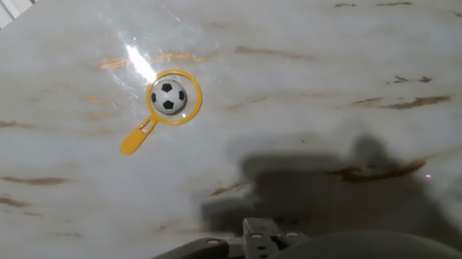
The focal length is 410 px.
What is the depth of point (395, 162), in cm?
45.4
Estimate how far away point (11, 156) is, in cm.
44.7
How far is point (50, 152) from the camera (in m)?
0.447
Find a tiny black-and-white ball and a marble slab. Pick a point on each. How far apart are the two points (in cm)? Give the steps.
Tiny black-and-white ball: at (169, 95), depth ≈ 41.3 cm
Marble slab: at (325, 144), depth ≈ 45.2 cm
Difference in the image plane ≈ 17.6 cm
Depth difference = 45.2 - 41.3 = 3.9 cm
Distance = √(difference in the image plane² + depth difference²) = √(17.6² + 3.9²) = 18.0 cm
